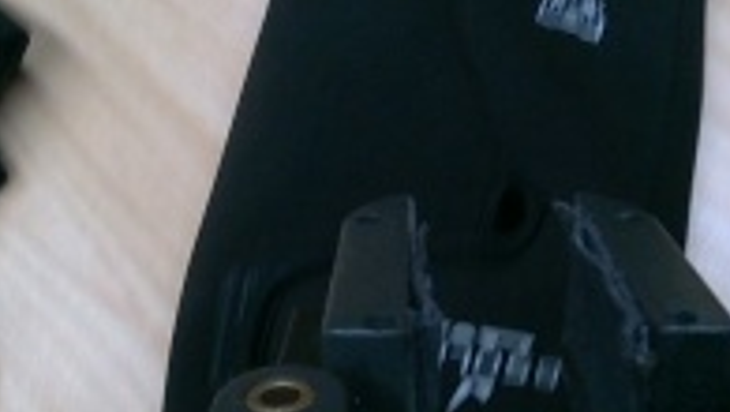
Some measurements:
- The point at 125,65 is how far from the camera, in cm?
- It's 19.7cm away.
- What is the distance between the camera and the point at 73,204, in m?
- It's 0.186m away.
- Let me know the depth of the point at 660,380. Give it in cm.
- Its depth is about 7.0cm.
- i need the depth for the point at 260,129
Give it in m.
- Its depth is about 0.181m.
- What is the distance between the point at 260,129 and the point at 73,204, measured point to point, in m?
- About 0.045m apart.
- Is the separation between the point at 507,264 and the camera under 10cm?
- no
